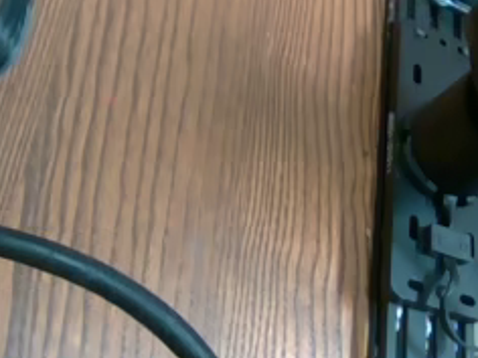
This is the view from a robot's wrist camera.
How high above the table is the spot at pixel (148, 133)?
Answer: 0 millimeters.
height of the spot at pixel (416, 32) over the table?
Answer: 28 millimeters.
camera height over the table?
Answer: 321 millimeters.
